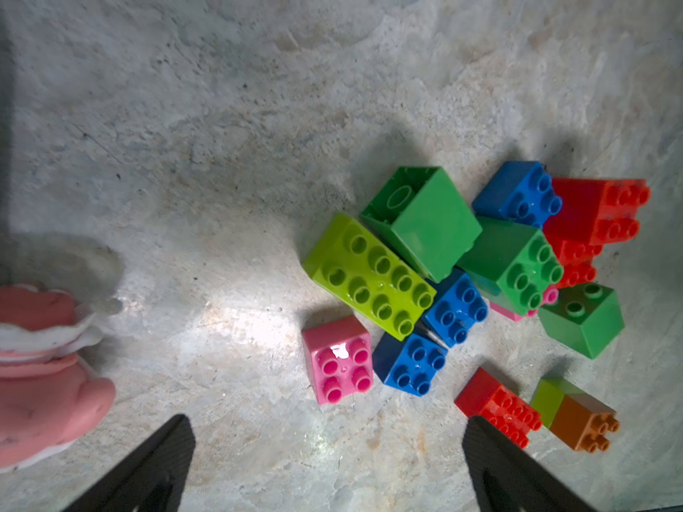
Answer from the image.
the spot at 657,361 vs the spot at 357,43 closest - The spot at 357,43
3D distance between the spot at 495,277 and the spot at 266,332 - 114mm
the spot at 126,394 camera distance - 125mm
